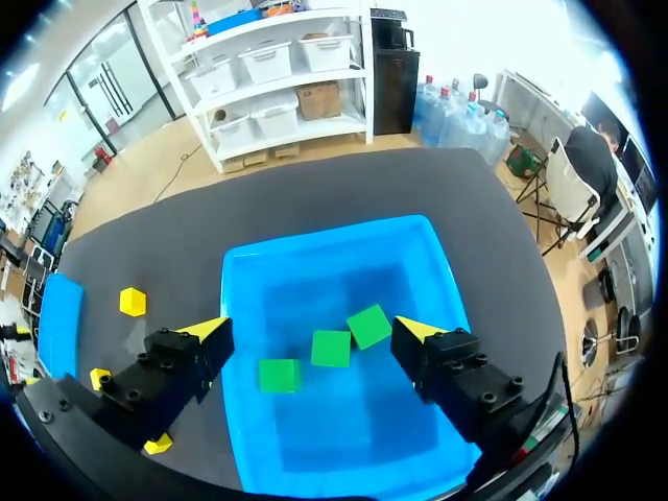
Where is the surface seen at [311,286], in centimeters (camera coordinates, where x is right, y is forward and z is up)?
(-0.9, 21.4, -4.2)

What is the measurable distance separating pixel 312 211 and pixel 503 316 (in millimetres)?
264

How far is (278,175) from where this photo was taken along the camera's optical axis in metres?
0.312

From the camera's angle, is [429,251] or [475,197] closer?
[429,251]

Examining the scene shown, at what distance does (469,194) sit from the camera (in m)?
0.256

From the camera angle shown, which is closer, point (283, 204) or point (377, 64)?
point (283, 204)

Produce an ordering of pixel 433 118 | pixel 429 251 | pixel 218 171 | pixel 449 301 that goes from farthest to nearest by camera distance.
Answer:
pixel 218 171, pixel 433 118, pixel 429 251, pixel 449 301

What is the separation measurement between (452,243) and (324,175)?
191 mm

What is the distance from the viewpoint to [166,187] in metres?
1.526

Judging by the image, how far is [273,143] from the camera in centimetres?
132.6

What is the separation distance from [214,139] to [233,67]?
55.7cm

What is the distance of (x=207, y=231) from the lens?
278 mm

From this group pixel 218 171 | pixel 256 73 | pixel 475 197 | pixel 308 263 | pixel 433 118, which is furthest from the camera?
pixel 218 171

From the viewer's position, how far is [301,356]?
185 mm

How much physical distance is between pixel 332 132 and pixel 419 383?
147.5 cm

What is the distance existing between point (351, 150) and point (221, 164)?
3.037 ft

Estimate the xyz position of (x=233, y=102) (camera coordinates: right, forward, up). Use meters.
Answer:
(-0.546, 1.090, 0.879)

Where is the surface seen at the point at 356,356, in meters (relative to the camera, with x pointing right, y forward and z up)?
(0.032, 0.180, -0.102)

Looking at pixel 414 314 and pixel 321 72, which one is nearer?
pixel 414 314

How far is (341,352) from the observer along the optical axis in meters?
0.161

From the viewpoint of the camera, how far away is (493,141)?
0.889 m

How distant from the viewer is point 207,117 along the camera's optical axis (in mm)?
1146

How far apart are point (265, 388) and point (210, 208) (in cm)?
25.9
